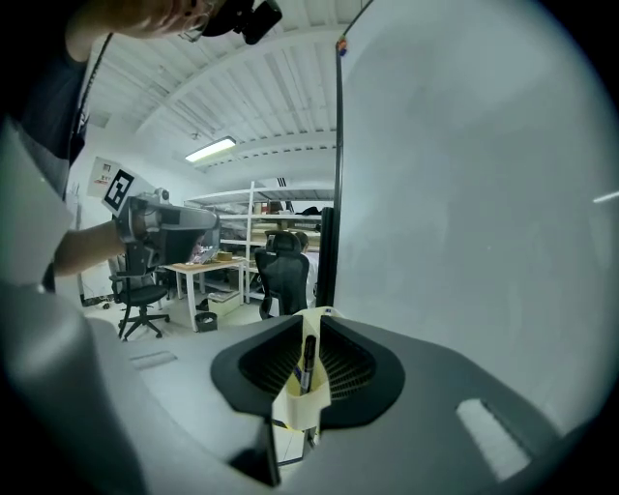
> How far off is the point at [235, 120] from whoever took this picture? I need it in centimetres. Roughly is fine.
Approximately 164 centimetres.
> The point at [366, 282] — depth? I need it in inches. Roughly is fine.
Approximately 7 inches.
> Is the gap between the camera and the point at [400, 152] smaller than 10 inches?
Yes.
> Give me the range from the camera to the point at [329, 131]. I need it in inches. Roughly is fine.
Approximately 77 inches.
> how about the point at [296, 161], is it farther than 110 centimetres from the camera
Yes.
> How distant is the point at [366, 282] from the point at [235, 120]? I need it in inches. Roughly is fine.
Approximately 107 inches.
